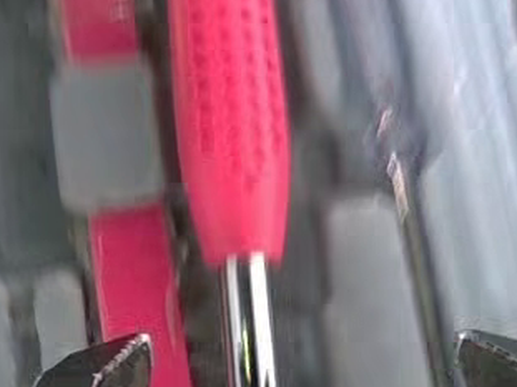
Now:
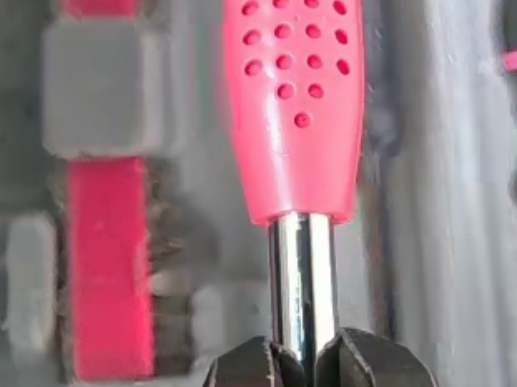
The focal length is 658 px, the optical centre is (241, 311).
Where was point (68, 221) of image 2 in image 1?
[93, 274]
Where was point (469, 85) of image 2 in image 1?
[496, 80]
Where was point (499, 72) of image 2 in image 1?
out of view
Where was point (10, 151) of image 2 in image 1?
[28, 212]
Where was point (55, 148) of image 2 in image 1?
[72, 201]
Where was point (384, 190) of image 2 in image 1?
[419, 202]
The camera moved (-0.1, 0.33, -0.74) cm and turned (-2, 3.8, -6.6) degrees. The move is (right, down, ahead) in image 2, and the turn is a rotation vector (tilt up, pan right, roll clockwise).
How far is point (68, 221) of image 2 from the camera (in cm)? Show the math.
Match in image 1: (93, 274)
Lens distortion: small
Without the rotation = (93, 274) rotated by (2, -3.8, 6.6) degrees = (53, 230)
Shift in x = 53 - 68 = -15 px
Pixels from centre = 53 - 241 = -188 px
Depth = (focal length * move right - pixels from centre * move ahead) / shift = (658 * (-0.1) - (-188) * (-0.74)) / (-15) = (-65.8 - 139.12) / (-15) = -204.92 / (-15) = 13.7 cm
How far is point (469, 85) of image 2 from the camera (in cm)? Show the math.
Match in image 1: (496, 80)
Lens distortion: small
Without the rotation = (496, 80) rotated by (2, -3.8, 6.6) degrees = (475, 88)
Shift in x = 475 - 469 = 6 px, too small to triangulate
Estimated depth: about 14.4 cm
